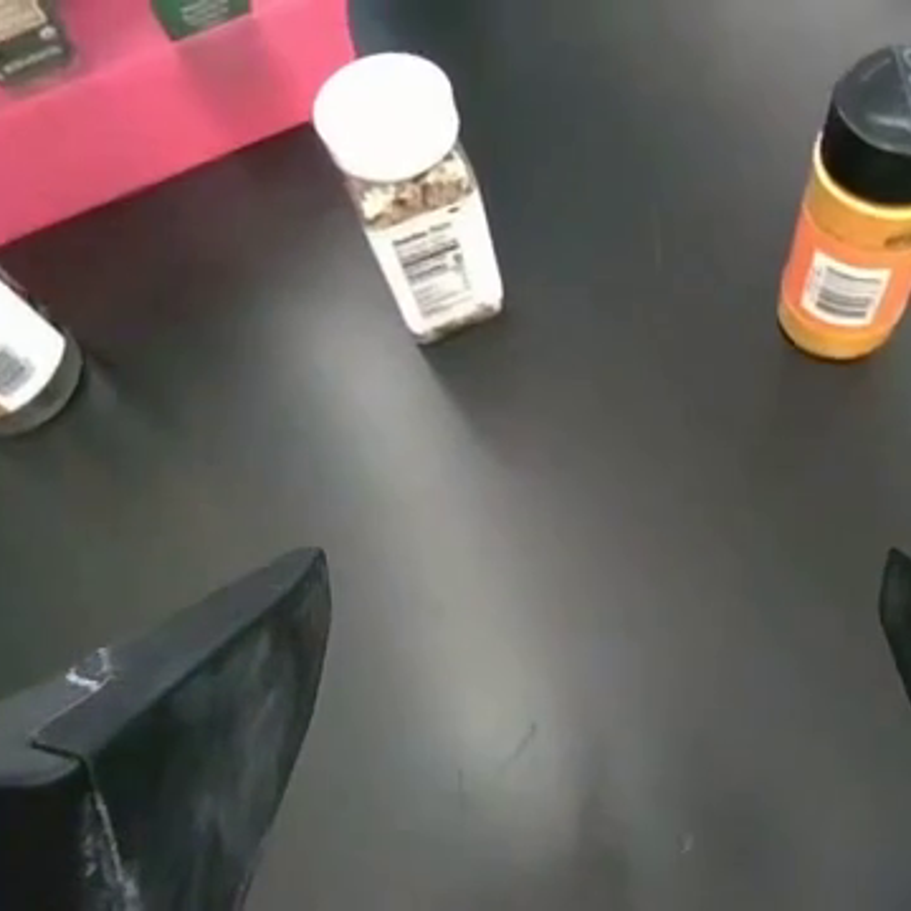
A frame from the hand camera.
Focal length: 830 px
Suppose this picture is shown in an ordinary, unmirrored preview. Does the white-lidded bagel seasoning jar located at column 406, row 188 appear on the left or right side of the dark-lidded orange jar located at column 874, row 196?
a: left b: right
a
Which would be the incorrect pick if the instruction was 'take the one on the left in this view', the dark-lidded orange jar located at column 874, row 196 or the white-lidded bagel seasoning jar located at column 406, row 188?
a: the dark-lidded orange jar b: the white-lidded bagel seasoning jar
a
